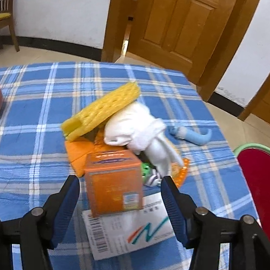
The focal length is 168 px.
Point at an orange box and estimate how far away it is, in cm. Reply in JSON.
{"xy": [113, 184], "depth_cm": 12.3}
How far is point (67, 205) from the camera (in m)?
0.091
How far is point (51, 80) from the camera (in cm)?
26.7
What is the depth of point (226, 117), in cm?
124.4
